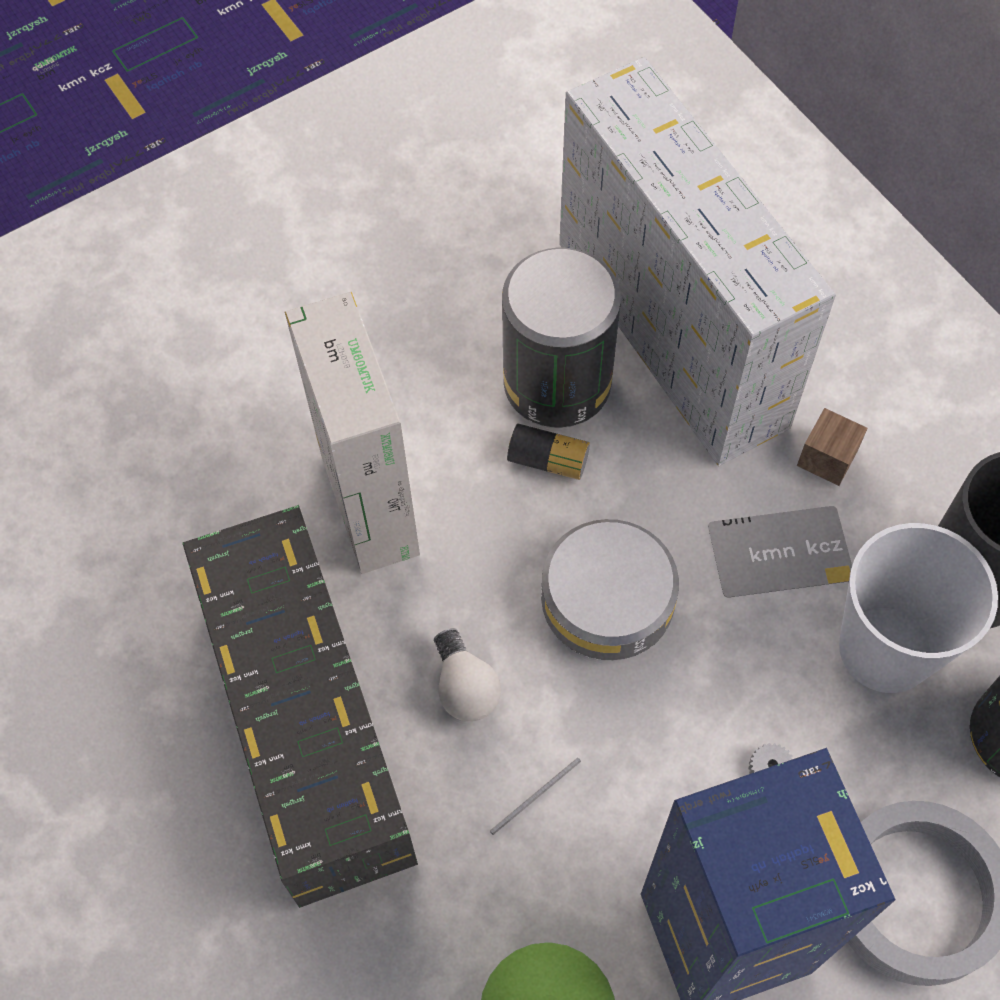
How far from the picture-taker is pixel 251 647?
33.45 inches

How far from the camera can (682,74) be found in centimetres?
113.3

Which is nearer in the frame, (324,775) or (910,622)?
(324,775)

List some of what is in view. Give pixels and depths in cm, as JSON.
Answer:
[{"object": "cube", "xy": [831, 446], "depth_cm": 95.2}]

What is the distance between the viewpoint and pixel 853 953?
84.1 centimetres

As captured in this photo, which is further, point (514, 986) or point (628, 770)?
point (628, 770)

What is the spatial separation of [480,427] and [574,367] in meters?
0.101

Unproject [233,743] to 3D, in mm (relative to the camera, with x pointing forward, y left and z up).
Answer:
(900, 163, -149)

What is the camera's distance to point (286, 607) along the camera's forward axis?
860 millimetres

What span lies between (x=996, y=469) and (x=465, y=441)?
1.116 ft

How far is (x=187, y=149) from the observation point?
43.55 inches

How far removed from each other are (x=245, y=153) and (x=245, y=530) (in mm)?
357

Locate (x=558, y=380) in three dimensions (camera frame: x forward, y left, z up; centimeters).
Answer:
(93.6, -3.7, 7.6)

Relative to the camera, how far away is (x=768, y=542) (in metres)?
0.955

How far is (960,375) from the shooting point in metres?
1.010

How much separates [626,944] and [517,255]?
486mm

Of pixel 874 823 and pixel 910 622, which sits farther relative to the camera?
pixel 910 622

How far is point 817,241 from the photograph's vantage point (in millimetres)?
1062
